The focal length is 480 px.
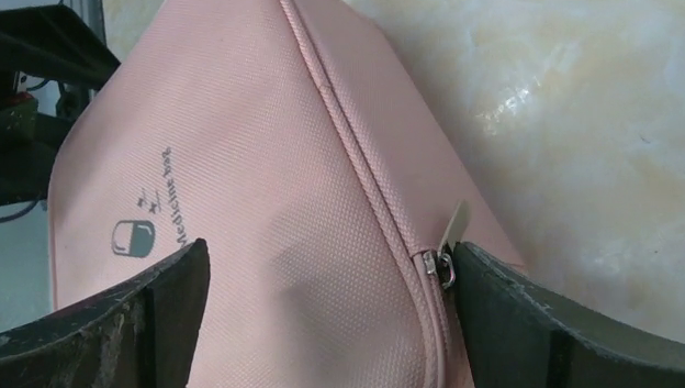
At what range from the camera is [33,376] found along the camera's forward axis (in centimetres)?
6.3

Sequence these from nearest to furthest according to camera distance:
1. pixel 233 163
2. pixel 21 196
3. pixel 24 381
pixel 24 381
pixel 233 163
pixel 21 196

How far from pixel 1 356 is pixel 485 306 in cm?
9.8

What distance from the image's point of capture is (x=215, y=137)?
198 mm

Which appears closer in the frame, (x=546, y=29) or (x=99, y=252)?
(x=546, y=29)

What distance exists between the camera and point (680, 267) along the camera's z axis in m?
0.173

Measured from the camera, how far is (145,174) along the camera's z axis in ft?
0.755

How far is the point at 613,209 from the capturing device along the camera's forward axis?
190 millimetres

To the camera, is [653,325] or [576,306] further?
[653,325]

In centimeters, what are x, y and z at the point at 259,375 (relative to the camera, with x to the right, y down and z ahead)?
(-2.8, 6.2, 16.2)

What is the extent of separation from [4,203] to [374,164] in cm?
28.9

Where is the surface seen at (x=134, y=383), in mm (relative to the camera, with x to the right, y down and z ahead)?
(-42, 38, 95)

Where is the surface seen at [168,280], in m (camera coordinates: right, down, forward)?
(-0.041, 0.020, 0.112)

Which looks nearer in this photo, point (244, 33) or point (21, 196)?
point (244, 33)

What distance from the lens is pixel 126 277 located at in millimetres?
229

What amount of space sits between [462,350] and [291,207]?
0.072 m

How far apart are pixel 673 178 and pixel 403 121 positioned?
4.12 inches

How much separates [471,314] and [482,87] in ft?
0.467

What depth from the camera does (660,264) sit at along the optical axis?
0.579ft

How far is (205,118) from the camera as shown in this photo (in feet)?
0.672

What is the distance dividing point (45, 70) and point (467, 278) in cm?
27.5

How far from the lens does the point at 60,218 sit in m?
0.289

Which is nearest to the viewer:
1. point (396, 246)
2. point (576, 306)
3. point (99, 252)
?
point (576, 306)
